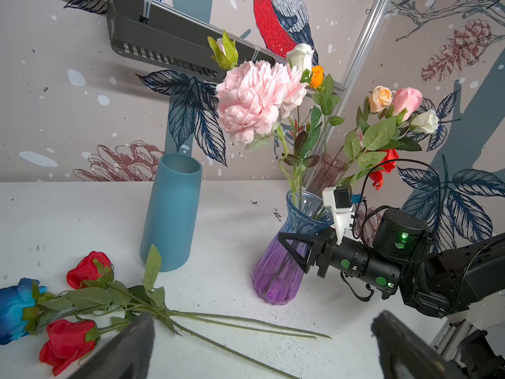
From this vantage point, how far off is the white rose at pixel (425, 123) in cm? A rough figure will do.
53
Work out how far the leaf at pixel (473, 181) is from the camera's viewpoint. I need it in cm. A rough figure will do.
62
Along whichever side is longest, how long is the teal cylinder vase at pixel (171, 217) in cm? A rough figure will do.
22
